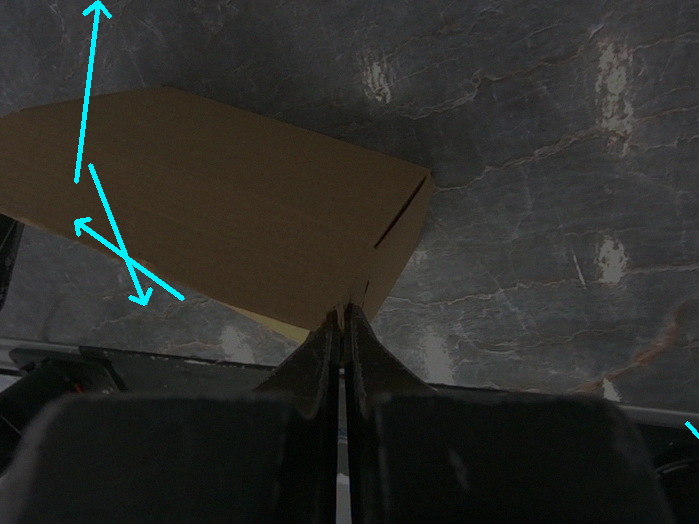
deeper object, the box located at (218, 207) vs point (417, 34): point (417, 34)
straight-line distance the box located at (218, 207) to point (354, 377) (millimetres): 95
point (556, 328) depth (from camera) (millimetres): 236
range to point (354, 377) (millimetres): 87
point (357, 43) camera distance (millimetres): 206
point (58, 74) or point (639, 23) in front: point (639, 23)
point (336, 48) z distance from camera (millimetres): 211
